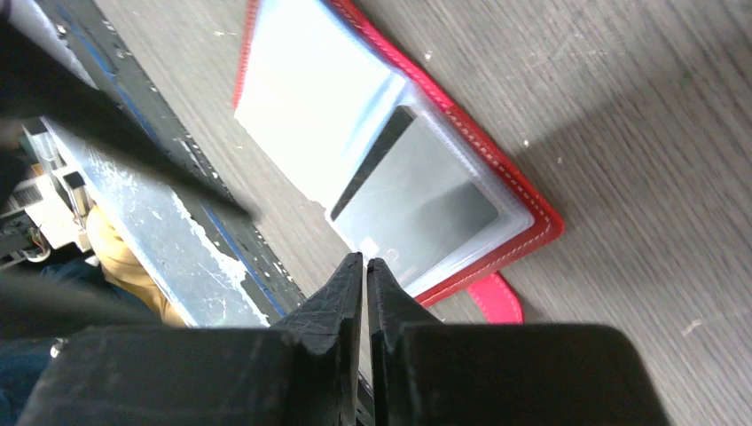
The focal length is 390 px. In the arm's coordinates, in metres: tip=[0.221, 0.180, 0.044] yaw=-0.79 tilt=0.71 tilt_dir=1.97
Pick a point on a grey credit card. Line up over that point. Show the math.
Grey credit card: pixel (411, 210)
Where the gripper would land: (405, 228)
Offset right in the picture ≈ 0.002 m
Offset up in the picture ≈ 0.011 m
Picture right, in the arm's axes = (cos(yaw), sin(yaw)) = (cos(-0.79), sin(-0.79)) = (0.704, -0.710)
Picture up, in the arm's axes = (-sin(yaw), cos(yaw)) = (0.710, 0.704)
Move = offset right × picture right + offset up × picture up = 0.002 × (0.704, -0.710) + 0.011 × (0.710, 0.704) = (0.009, 0.006) m
New position = tip + move = (0.221, 0.180) + (0.009, 0.006) = (0.230, 0.186) m
Length of the move = √(0.009² + 0.006²) = 0.011 m
Already lined up (within 0.02 m)? 0.011 < 0.02, so yes
